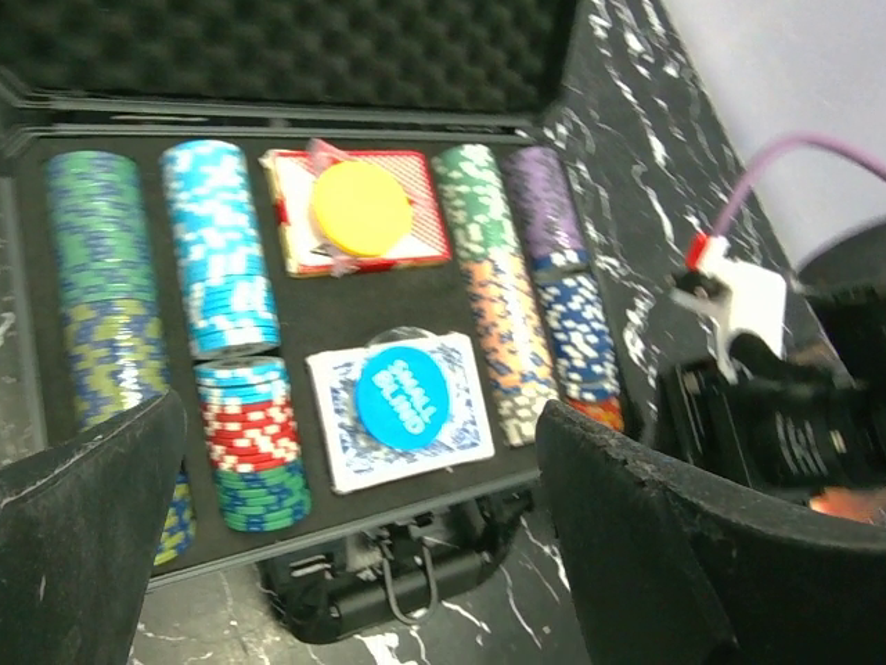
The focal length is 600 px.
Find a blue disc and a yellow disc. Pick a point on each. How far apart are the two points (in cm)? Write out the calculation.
Blue disc: pixel (402, 388), depth ≈ 28.2 cm
Yellow disc: pixel (360, 207), depth ≈ 29.4 cm
Offset across the image ≈ 9.0 cm
Depth offset = 29.4 − 28.2 = 1.2 cm
Distance = √(offset across the image² + depth offset²) = √(9.0² + 1.2²) = 9.1 cm
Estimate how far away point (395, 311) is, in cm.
31.6
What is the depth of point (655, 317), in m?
0.48
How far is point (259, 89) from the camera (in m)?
0.32
